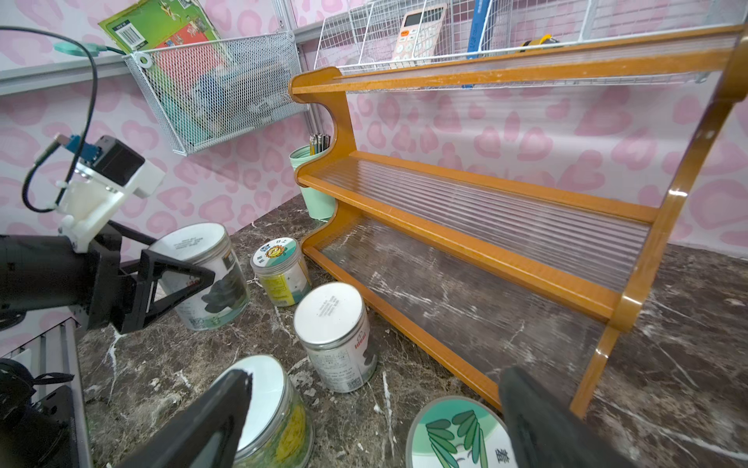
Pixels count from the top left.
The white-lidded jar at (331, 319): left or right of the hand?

Looks like left.

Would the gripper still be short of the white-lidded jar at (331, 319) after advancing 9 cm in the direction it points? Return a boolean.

True

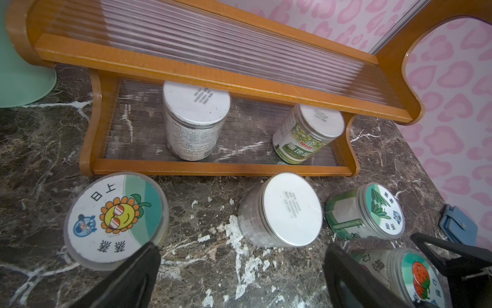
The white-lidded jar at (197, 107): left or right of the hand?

Looks like left.

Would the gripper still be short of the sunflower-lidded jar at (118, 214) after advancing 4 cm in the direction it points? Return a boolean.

True

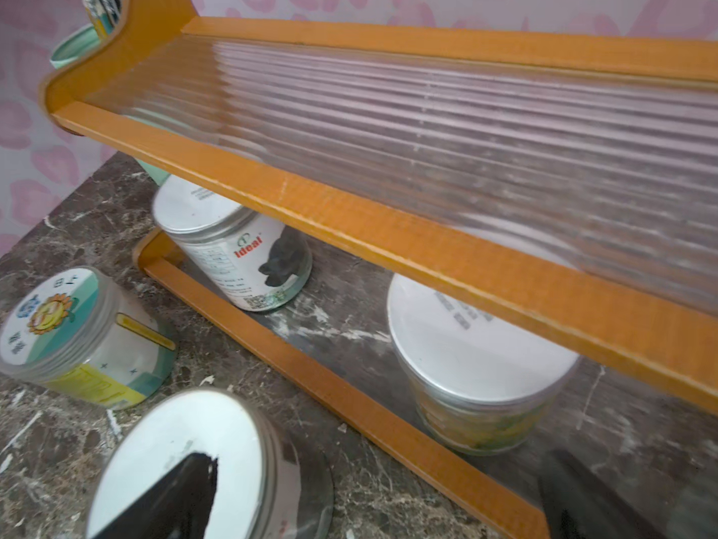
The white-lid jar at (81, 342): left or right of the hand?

Looks like left.

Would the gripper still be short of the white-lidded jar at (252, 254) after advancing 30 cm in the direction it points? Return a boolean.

False

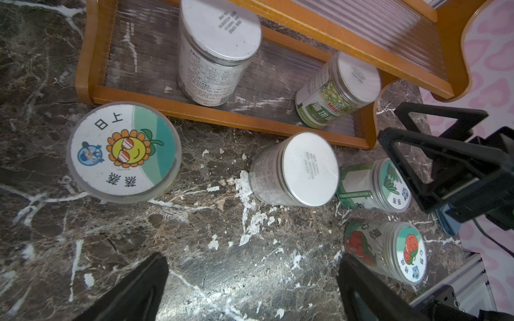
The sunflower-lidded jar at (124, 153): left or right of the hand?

Looks like left.

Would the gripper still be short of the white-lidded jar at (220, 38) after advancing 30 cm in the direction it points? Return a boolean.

False

